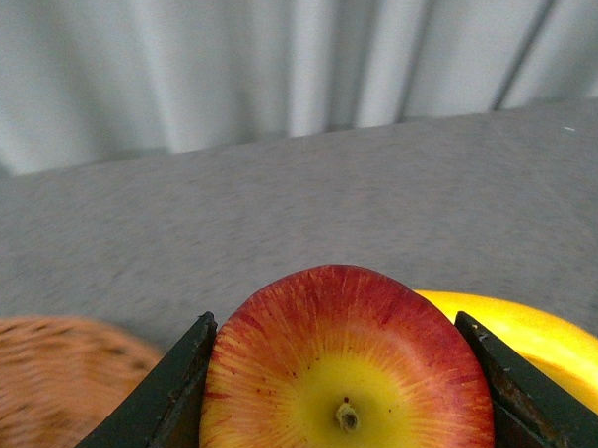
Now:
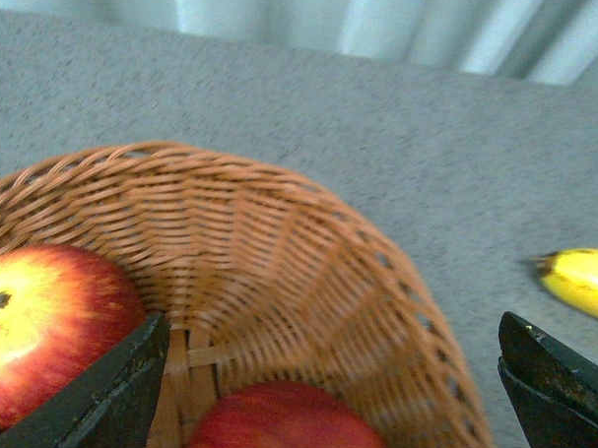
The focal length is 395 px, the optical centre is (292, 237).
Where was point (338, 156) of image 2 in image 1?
[170, 254]
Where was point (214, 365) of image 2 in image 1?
out of view
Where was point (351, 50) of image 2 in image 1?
[180, 142]
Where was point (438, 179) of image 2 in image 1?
[270, 249]
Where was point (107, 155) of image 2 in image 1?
out of view
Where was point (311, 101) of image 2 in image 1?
[143, 205]
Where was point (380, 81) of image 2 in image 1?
[211, 164]
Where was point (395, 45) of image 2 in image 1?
[220, 127]
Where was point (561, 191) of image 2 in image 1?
[388, 227]
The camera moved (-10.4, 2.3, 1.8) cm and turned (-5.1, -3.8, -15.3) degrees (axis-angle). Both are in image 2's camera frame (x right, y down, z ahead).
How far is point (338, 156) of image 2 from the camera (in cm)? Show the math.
Same point in image 1: (170, 254)
Lens distortion: small
Without the rotation = (170, 254) rotated by (5.1, 3.8, 15.3) degrees = (202, 190)
Shift in x = 202 - 338 = -136 px
Pixels from centre = 202 - 292 = -90 px
Depth = (focal length × move right - pixels from centre × move ahead) / shift = (395 × (-10.4) - (-90) × 1.8) / (-136) = (-4108 - (-162)) / (-136) = -3946 / (-136) = 29.0 cm
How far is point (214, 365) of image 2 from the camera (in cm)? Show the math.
Same point in image 1: out of view, so can't triangulate
Estimated depth ≈ 19.5 cm
